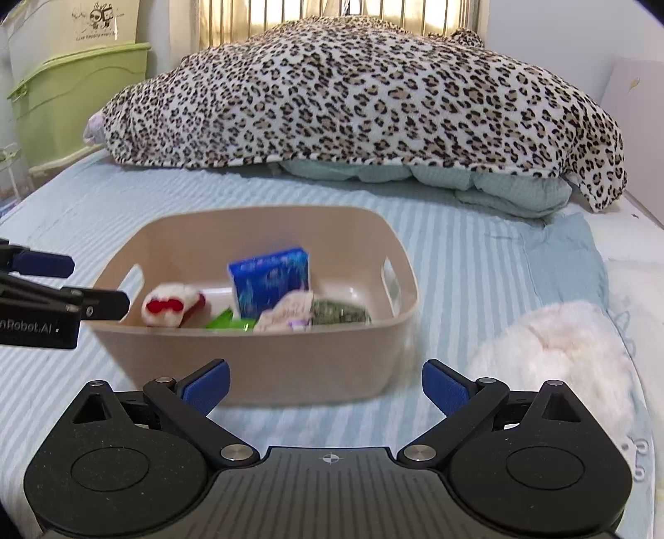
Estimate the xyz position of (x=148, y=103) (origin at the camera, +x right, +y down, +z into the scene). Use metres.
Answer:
(-0.522, -0.540, 0.655)

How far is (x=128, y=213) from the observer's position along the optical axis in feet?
1.816

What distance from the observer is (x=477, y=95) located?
45.4 centimetres

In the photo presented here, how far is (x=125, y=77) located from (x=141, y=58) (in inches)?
5.71

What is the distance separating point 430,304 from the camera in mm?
386

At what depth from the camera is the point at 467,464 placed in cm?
5.1

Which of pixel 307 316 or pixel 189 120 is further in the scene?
pixel 189 120

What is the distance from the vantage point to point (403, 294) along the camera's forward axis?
0.878 feet

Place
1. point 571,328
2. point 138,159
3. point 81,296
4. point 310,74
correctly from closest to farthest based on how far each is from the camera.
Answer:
point 81,296 → point 571,328 → point 310,74 → point 138,159

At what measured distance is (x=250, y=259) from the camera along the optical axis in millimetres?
353

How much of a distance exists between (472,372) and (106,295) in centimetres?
25.6

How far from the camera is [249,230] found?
368 mm

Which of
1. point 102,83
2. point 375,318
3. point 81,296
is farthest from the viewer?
point 102,83

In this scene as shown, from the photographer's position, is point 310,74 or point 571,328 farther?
point 310,74

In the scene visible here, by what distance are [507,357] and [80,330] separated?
1.612ft

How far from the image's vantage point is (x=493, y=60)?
0.431 m

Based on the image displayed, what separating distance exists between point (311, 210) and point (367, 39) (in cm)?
50.7

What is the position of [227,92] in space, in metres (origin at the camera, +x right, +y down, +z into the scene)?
(-0.238, -0.458, 0.580)

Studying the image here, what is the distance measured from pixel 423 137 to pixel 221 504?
0.625 meters

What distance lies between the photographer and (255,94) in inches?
22.05

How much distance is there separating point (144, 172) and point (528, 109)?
96.7 cm

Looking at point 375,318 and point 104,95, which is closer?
point 375,318

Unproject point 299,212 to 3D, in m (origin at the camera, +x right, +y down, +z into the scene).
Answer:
(-0.037, -0.094, 0.361)
